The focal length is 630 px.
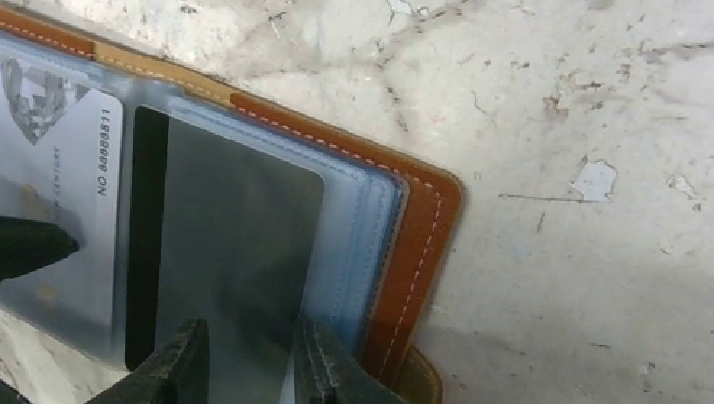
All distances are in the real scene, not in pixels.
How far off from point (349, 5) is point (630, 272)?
0.243 ft

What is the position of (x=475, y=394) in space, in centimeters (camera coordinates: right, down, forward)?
(2.6, 4.3, 14.2)

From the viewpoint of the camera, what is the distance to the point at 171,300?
6.49 inches

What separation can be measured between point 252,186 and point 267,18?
3.7 cm

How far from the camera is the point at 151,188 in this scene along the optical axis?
15.7cm

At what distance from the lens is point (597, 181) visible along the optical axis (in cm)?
11.8

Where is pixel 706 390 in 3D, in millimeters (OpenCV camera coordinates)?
(63, 34, 118)

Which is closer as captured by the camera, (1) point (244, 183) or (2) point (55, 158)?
(1) point (244, 183)

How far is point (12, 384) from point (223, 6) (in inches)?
7.90

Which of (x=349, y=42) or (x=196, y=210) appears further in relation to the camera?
(x=196, y=210)

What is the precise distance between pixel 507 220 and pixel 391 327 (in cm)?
3.5

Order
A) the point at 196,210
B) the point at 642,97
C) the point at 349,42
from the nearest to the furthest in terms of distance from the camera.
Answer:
the point at 642,97 → the point at 349,42 → the point at 196,210

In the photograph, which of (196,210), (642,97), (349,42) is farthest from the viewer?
(196,210)

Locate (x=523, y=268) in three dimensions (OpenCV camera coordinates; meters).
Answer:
(0.033, 0.013, 0.128)

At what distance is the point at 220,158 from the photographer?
5.75 inches

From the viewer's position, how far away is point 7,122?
0.17 m

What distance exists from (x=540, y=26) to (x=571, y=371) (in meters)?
0.07

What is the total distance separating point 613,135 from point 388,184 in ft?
0.14

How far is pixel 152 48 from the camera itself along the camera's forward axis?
6.21 inches

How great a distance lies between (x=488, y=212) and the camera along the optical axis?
128 millimetres

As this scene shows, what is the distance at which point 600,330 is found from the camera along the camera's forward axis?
12.5cm

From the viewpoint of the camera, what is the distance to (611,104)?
0.371 feet

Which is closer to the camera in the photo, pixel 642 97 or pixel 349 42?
pixel 642 97
